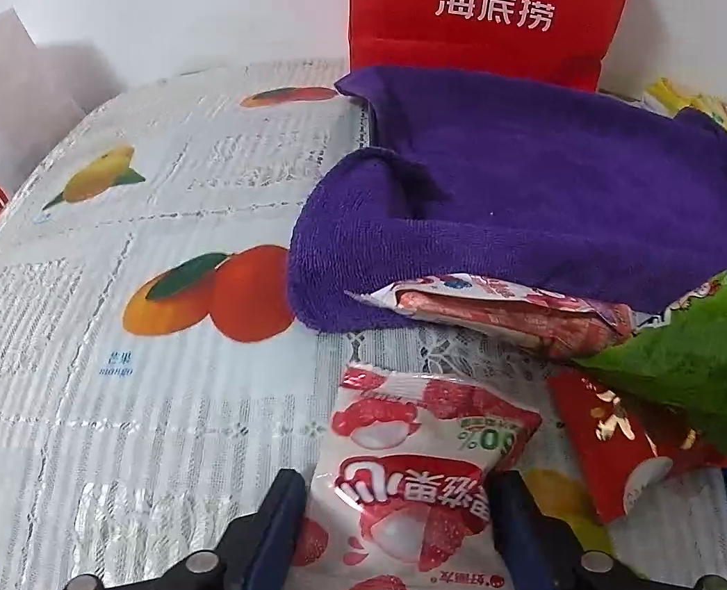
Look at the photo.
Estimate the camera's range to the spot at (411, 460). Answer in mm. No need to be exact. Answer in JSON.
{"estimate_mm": 106}
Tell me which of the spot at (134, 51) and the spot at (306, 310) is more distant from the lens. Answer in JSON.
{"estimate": "spot at (134, 51)"}
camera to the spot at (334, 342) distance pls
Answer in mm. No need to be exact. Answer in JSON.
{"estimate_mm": 155}
